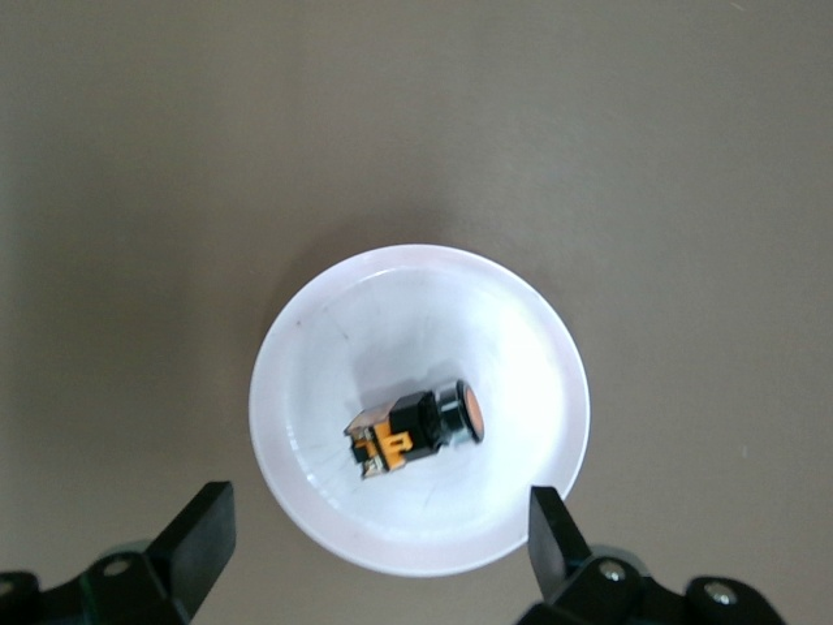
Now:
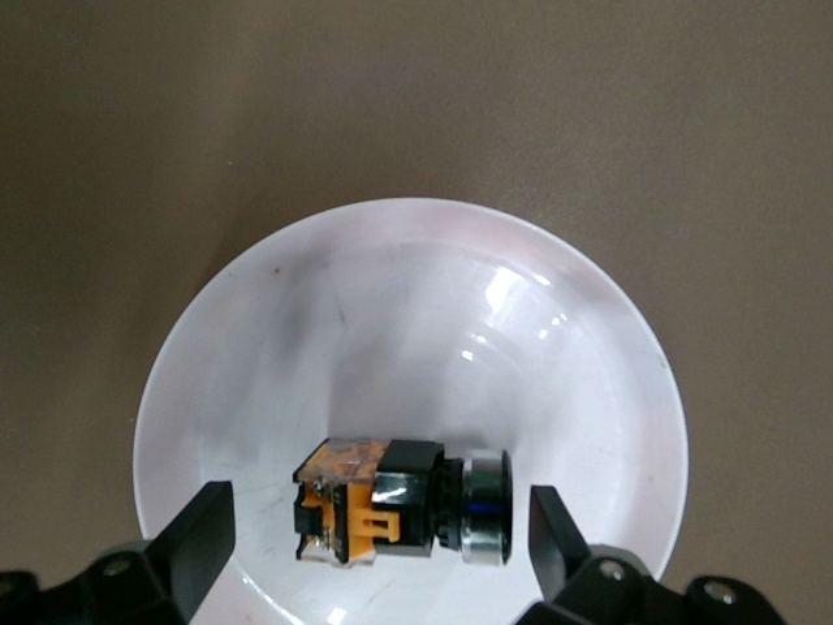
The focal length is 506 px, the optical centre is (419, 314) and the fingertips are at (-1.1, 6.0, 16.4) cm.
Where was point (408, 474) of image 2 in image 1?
[406, 410]
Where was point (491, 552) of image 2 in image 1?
[465, 438]
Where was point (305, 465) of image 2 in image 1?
[350, 425]
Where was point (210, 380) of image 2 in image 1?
[284, 399]
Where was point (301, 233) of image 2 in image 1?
[304, 297]
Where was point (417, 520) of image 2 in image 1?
[418, 432]
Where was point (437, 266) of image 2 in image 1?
[390, 286]
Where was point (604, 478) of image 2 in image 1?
[532, 377]
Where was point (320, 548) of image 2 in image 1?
[374, 468]
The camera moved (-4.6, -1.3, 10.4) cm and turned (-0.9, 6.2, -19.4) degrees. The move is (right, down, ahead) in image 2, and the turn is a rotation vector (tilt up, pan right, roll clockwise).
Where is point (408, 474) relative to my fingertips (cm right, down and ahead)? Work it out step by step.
Match in image 1: (406, 410)
Lens distortion: small
Without the rotation = (406, 410) rotated by (0.9, -6.2, 19.4) degrees = (322, 384)
Parallax in y = 384 − 474 = -90 px
Pixels from centre = 384 − 314 = 70 px
Depth = (focal length × move down − pixels from centre × move ahead) / parallax = (506 × (-1.3) − 70 × 10.4) / (-90) = (-657.8 − 728) / (-90) = -1385.8 / (-90) = 15.4 cm
Right of the camera = (x − centre x) × depth / focal length = (408 − 419) × 15.4 / 506 = -0.3 cm
Down from the camera = (y − centre y) × depth / focal length = (474 − 314) × 15.4 / 506 = 4.9 cm
From the fingertips = (right, down, depth) − fingertips = (-0.3, 4.9, 15.4) − (-1.1, 6.0, 16.4) = (0.8, -1.1, -1.0) cm
Between the fingers? maybe
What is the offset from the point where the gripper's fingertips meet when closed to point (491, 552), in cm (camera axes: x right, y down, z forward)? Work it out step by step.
Match in image 1: (465, 438)
Lens distortion: small
Without the rotation = (465, 438) rotated by (0.9, -6.2, 19.4) degrees = (369, 429)
Parallax in y = 429 − 552 = -123 px
Pixels from centre = 429 − 314 = 115 px
Depth = (focal length × move down − pixels from centre × move ahead) / parallax = (506 × (-1.3) − 115 × 10.4) / (-123) = (-657.8 − 1196) / (-123) = -1853.8 / (-123) = 15.1 cm
Right of the camera = (x − centre x) × depth / focal length = (491 − 419) × 15.1 / 506 = 2.1 cm
Down from the camera = (y − centre y) × depth / focal length = (552 − 314) × 15.1 / 506 = 7.1 cm
From the fingertips = (right, down, depth) − fingertips = (2.1, 7.1, 15.1) − (-1.1, 6.0, 16.4) = (3.2, 1.1, -1.3) cm
Between the fingers? maybe
